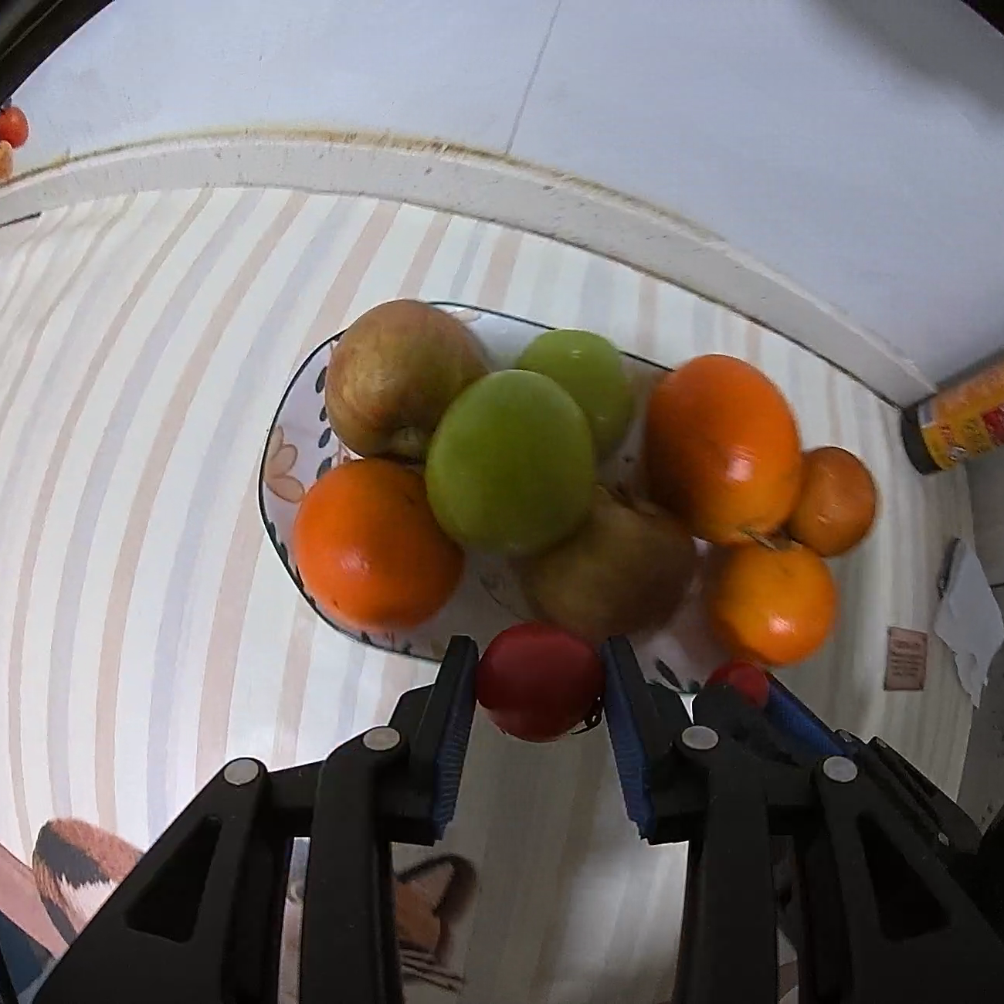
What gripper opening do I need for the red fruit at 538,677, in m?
0.030 m.
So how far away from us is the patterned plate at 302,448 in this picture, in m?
0.178 m.
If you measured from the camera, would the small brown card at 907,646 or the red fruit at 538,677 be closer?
The red fruit.
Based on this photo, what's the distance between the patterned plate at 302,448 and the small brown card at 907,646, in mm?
423 mm.
